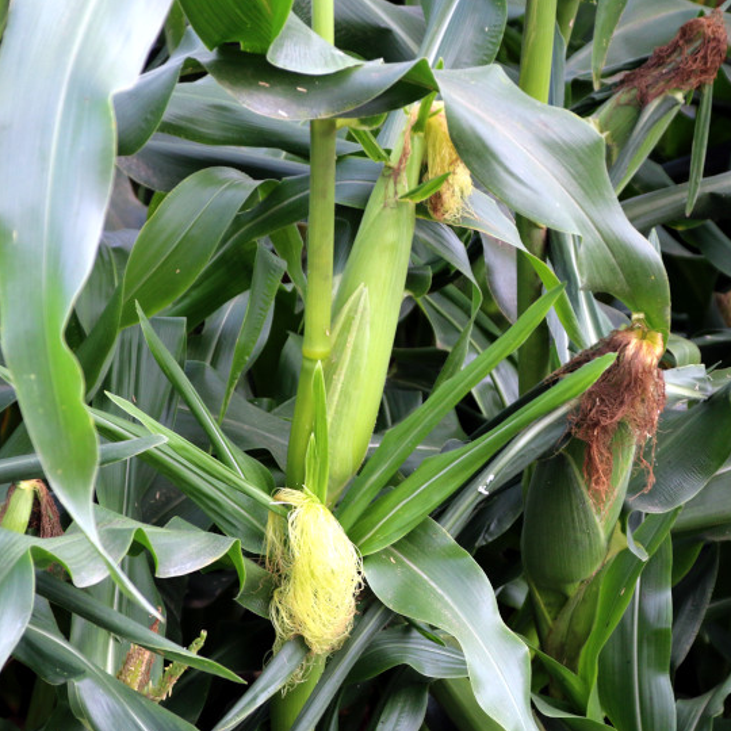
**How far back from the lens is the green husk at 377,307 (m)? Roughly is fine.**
around 1.04 metres

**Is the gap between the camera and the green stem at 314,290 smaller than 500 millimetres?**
no

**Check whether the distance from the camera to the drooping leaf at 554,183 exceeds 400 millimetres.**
yes

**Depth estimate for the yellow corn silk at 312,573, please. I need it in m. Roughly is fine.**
around 1.01 metres

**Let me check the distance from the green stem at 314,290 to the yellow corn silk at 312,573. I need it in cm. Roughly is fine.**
around 19 centimetres

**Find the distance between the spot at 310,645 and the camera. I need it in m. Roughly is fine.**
around 1.06 metres

